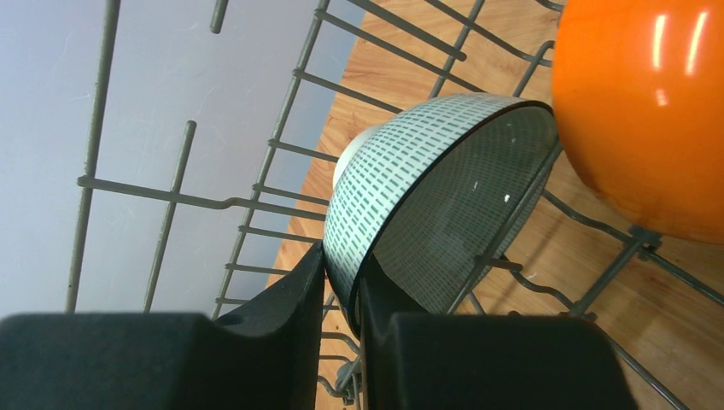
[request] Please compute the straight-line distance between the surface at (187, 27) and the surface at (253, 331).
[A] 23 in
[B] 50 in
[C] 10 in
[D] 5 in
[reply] [A]
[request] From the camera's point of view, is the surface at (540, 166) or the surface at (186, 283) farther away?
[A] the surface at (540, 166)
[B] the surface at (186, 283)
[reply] [B]
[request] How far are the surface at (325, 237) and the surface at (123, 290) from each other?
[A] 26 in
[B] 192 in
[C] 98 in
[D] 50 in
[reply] [A]
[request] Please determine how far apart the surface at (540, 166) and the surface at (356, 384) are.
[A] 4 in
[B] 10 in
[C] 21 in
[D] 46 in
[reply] [B]
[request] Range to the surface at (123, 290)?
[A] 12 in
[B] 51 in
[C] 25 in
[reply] [C]
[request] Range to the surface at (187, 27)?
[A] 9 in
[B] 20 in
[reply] [B]
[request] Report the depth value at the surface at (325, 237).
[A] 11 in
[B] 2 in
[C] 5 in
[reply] [C]
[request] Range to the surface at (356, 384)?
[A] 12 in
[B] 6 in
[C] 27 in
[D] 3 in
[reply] [A]
